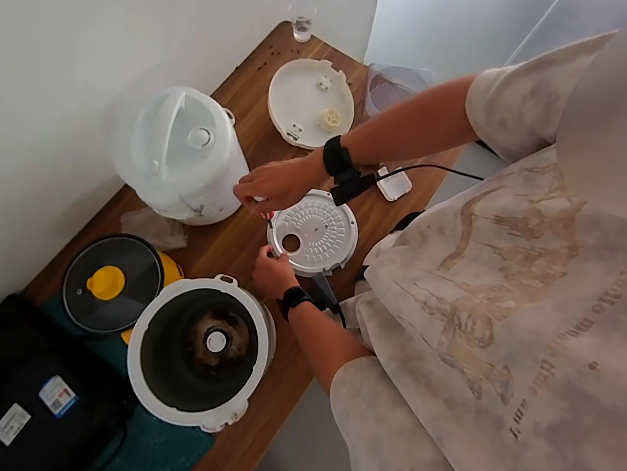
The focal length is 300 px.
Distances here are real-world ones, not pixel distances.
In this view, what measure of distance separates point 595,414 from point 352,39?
178.2 centimetres

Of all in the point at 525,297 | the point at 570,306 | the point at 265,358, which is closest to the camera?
the point at 570,306

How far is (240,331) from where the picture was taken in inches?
21.77

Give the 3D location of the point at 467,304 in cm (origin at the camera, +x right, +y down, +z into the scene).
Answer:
(12.0, 5.3, 23.3)

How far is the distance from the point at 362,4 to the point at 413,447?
5.704 feet

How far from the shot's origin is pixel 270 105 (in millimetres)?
693

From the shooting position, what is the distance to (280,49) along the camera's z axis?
81.9 cm

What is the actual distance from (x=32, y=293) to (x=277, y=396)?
562mm

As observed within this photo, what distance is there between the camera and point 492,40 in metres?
1.434

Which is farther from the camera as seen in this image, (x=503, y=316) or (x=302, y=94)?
(x=302, y=94)

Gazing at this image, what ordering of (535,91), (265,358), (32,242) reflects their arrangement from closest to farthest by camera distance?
(535,91) → (265,358) → (32,242)

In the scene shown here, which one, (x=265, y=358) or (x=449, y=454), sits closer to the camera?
(x=449, y=454)

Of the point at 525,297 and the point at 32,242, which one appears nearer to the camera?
the point at 525,297

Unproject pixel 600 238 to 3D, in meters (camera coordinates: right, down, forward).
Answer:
(0.184, 0.002, 0.193)

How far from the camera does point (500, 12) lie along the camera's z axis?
4.341ft

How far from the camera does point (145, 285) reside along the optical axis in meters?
0.615

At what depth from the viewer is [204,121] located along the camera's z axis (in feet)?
1.637

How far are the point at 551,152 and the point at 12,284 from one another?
935 millimetres

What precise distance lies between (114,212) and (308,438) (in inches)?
57.16

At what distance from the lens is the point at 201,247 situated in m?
0.673

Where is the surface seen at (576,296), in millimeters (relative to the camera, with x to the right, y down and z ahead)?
(168, 39, 191)

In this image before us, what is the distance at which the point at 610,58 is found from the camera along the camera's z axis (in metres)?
1.051

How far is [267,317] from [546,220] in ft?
1.623
